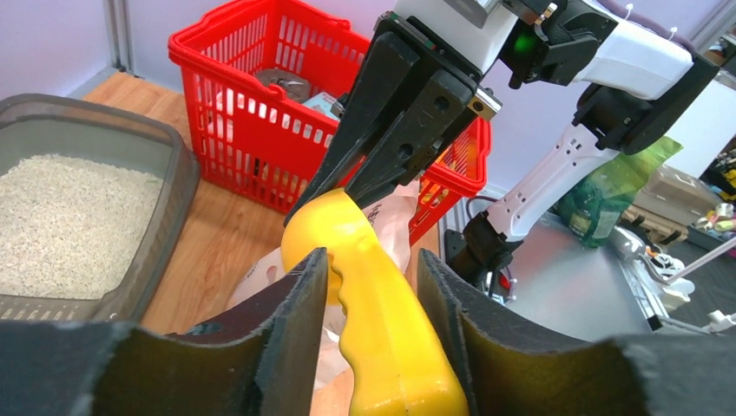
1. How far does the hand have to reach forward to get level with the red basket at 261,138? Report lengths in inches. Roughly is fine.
13 in forward.
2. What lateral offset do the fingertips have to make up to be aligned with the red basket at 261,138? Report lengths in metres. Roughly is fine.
0.16 m left, roughly.
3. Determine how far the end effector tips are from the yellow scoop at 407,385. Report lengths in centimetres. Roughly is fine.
8 cm from the fingertips.
